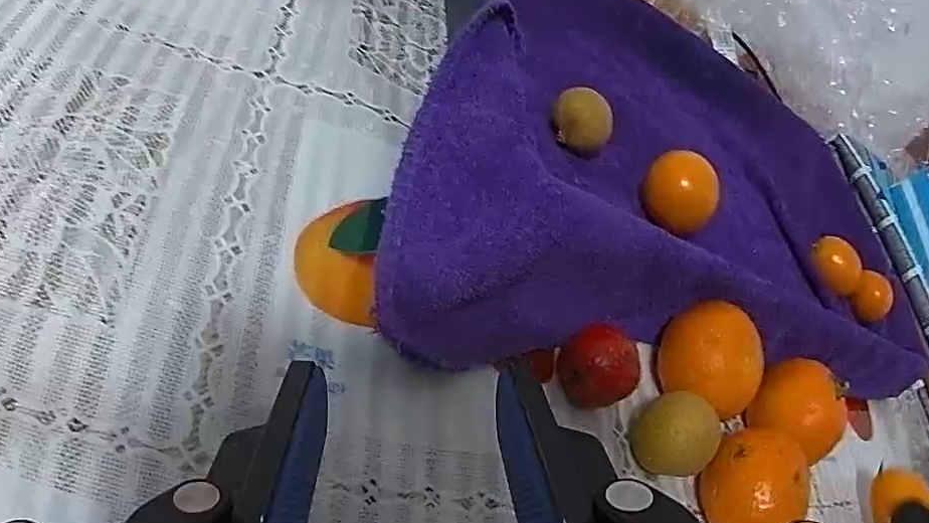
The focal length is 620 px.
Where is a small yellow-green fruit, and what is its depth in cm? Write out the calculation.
Position in the image: (580, 117)
Opposite edges: (554, 106), (611, 134)
Size in the image = √((611 - 554)² + (134 - 106)²) = 64 px
Real size ≈ 2.5 cm
Distance = focal length × real size / size in the image = 620 × 2.5 / 64 = 24.2 cm
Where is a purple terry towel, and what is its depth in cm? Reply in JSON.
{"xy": [513, 238], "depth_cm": 15.3}
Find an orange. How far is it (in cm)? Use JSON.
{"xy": [709, 352], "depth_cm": 17.4}
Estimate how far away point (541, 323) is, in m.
0.17
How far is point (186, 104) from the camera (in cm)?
16.6
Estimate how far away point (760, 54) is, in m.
0.42
